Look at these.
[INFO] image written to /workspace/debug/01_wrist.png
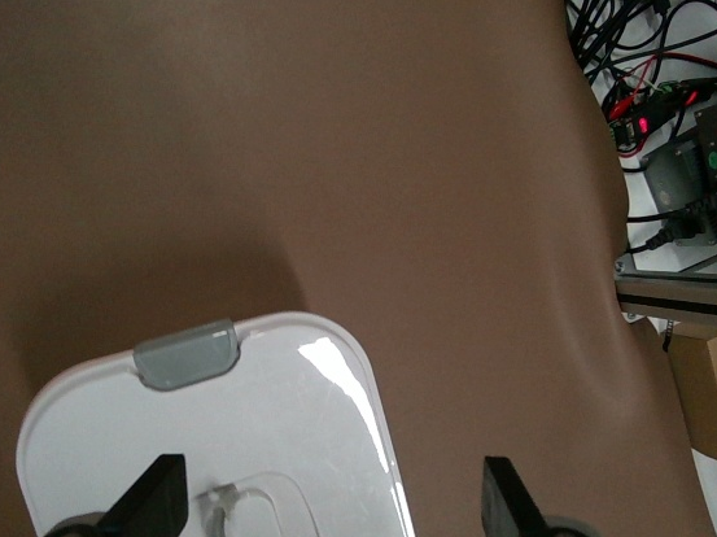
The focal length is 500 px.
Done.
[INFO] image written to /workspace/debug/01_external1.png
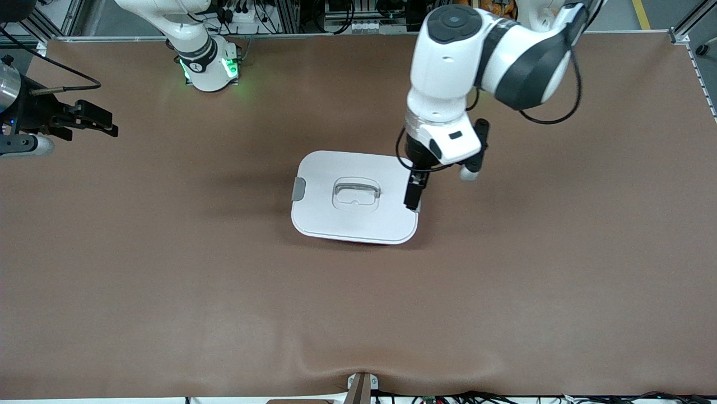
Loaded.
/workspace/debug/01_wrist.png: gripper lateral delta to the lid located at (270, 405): left: 0.056 metres
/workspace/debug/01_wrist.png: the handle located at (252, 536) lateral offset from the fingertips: left: 0.071 metres
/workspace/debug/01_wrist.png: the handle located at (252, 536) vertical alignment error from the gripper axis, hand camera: down: 0.127 metres
